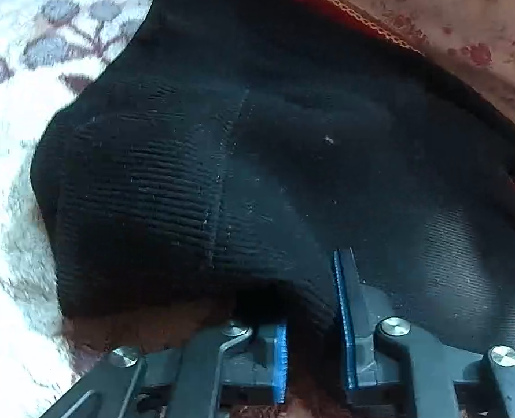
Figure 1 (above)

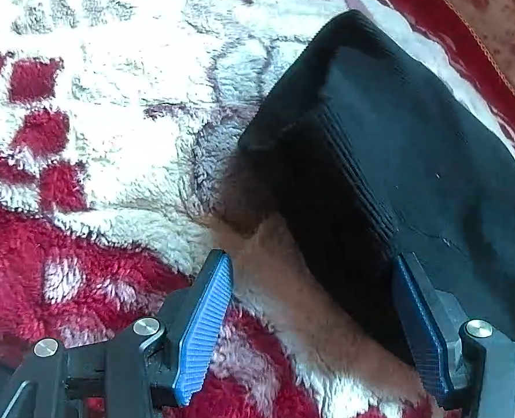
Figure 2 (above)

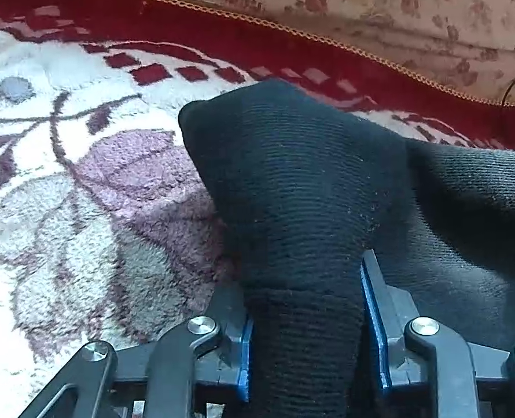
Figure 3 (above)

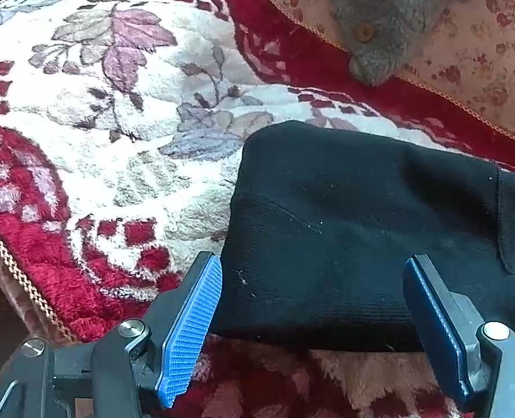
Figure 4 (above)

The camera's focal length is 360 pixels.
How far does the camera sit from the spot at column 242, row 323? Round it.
17 centimetres
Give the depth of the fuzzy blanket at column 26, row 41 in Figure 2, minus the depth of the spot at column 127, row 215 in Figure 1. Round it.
5 centimetres
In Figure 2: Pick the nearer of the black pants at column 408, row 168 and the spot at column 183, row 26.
the black pants at column 408, row 168
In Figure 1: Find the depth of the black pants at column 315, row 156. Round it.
14 centimetres
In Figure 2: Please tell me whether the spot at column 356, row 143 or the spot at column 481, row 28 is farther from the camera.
the spot at column 481, row 28
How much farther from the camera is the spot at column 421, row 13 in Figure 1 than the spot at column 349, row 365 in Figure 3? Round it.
18 centimetres
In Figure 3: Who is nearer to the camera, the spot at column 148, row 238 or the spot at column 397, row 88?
the spot at column 148, row 238
